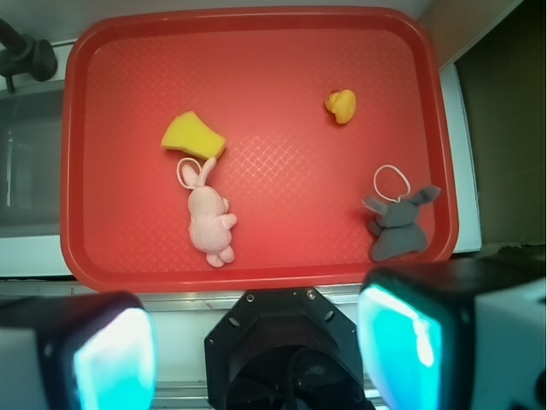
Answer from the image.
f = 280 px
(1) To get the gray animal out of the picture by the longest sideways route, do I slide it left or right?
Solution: Left
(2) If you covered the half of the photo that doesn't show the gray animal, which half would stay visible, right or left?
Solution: Right
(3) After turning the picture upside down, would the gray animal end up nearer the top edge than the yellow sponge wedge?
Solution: Yes
